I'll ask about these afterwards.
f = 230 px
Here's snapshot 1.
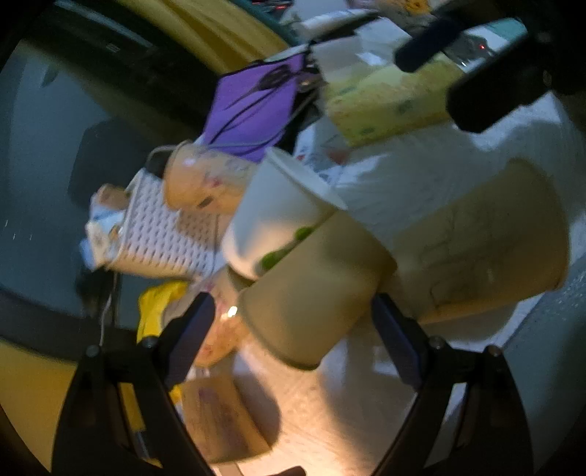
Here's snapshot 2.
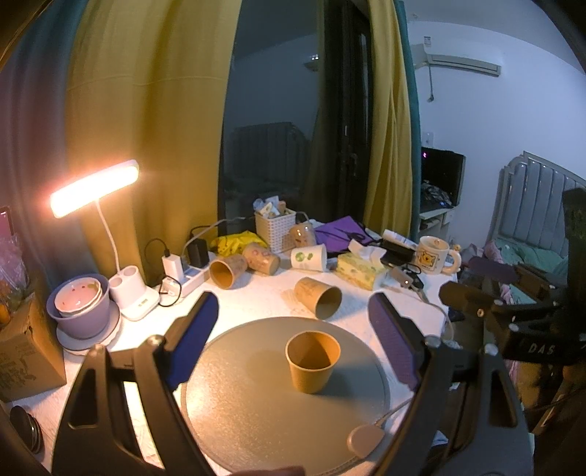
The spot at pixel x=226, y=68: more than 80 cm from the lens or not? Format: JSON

{"result": false}

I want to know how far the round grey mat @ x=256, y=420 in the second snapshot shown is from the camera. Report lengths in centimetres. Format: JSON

{"result_cm": 22.2}

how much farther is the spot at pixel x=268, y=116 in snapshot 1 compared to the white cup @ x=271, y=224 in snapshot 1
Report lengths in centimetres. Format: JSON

{"result_cm": 9.3}

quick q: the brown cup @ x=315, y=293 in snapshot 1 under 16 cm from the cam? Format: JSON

{"result": true}

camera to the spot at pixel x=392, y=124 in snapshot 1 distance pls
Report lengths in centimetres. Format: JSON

{"result_cm": 15.1}

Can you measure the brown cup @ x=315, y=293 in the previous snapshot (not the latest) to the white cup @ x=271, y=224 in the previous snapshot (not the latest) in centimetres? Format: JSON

{"result_cm": 5.7}

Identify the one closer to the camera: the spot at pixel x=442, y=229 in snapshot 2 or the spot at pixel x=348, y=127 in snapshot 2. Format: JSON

{"result": "spot at pixel x=348, y=127 in snapshot 2"}

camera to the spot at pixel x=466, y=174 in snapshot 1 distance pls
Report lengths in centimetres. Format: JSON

{"result_cm": 12.3}

